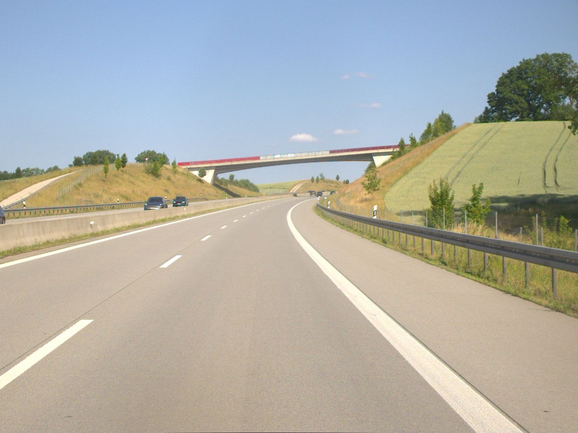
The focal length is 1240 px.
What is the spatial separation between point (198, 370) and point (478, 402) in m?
2.76

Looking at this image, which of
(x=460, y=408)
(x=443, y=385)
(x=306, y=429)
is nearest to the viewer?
(x=306, y=429)

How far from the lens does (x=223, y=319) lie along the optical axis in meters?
15.7

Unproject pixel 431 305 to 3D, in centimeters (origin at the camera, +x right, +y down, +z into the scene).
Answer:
(209, 129, 1819)

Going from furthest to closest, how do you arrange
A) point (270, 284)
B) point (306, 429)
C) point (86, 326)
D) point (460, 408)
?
point (270, 284) → point (86, 326) → point (460, 408) → point (306, 429)

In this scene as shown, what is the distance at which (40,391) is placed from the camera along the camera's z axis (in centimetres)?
978

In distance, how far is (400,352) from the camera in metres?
12.5

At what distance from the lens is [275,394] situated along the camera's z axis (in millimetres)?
9676

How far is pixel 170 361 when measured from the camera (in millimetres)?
11650

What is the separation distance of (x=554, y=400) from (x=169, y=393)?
2.97m

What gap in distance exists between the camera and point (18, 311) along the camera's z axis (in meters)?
16.4

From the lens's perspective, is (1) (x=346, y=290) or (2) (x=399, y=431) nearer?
(2) (x=399, y=431)

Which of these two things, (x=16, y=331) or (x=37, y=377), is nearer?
(x=37, y=377)

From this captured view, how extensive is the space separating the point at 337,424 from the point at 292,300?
33.6 ft

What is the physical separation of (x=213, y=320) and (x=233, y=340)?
6.77 ft

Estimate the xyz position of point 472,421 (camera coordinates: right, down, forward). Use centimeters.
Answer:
(128, 142, 863)

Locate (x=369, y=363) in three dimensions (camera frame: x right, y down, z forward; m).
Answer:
(0.75, 1.37, 11.63)

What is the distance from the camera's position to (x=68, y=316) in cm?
1586

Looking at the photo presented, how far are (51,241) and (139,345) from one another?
81.5 ft

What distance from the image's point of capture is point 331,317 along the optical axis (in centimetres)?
1612

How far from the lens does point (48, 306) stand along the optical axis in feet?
56.3

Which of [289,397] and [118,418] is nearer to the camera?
[118,418]

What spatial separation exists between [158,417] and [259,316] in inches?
298
